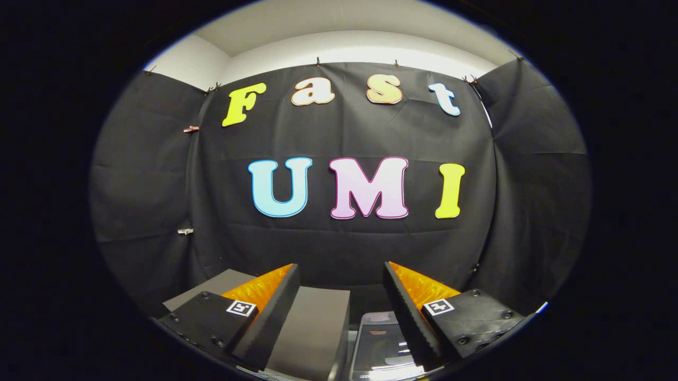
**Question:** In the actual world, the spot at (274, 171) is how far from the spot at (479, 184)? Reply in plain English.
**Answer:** The spot at (479, 184) lies at a distance from the spot at (274, 171) of about 927 millimetres.

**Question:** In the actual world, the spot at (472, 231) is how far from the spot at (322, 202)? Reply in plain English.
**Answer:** The spot at (322, 202) lies at a distance from the spot at (472, 231) of about 714 millimetres.

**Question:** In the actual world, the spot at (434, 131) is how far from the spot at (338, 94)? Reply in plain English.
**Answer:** The spot at (338, 94) lies at a distance from the spot at (434, 131) of about 453 millimetres.

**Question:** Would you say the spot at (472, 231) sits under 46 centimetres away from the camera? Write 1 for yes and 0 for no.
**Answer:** 0

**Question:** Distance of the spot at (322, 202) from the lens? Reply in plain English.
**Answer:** The camera sees the spot at (322, 202) at a depth of 638 millimetres.

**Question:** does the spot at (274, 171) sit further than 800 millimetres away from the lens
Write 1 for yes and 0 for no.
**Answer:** 0

